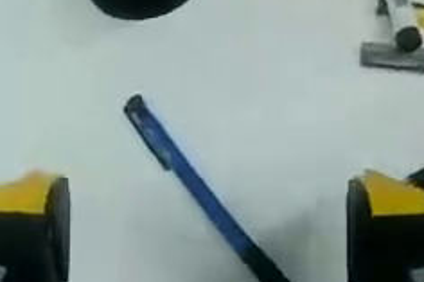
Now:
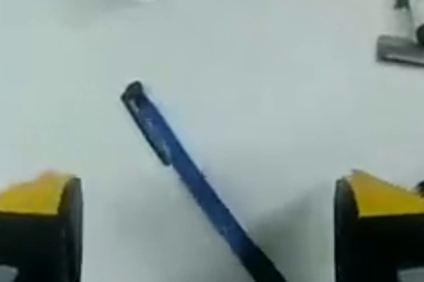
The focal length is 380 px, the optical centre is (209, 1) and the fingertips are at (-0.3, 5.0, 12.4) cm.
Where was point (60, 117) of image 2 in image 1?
[64, 131]
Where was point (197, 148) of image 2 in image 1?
[197, 155]
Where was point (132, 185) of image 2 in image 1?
[134, 191]
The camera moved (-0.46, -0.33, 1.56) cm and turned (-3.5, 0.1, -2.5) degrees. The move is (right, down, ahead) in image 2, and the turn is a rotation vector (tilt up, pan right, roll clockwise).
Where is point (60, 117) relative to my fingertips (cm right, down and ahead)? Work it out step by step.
In image 1: (64, 131)
Lens distortion: too large to triangulate
Depth: about 17.1 cm
Right of the camera: about -7.4 cm
Down from the camera: about 5.7 cm
From the fingertips = (right, down, depth) - fingertips = (-7.4, 5.7, 17.1) - (-0.3, 5.0, 12.4) = (-7.1, 0.7, 4.7) cm
Is that point where the fingertips would close? no
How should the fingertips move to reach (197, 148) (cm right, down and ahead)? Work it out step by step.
In image 1: (197, 155)
Lens distortion: large, but it has little effect on this depth
With the camera's turn undone = (197, 155) rotated by (3.5, -0.1, 2.5) degrees = (191, 128)
Shift in y = 128 - 148 = -20 px
Pixels from centre = 128 - 1 = 127 px
Depth = (focal length * move down - pixels from centre * move ahead) / shift = (380 * (-0.33) - 127 * 1.56) / (-20) = (-125.4 - 198.12) / (-20) = -323.52 / (-20) = 16.2 cm
Right of the camera: about -0.5 cm
Down from the camera: about 6.6 cm
From the fingertips = (right, down, depth) - fingertips = (-0.5, 6.6, 16.2) - (-0.3, 5.0, 12.4) = (-0.2, 1.6, 3.8) cm
Is that point where the fingertips would close? no
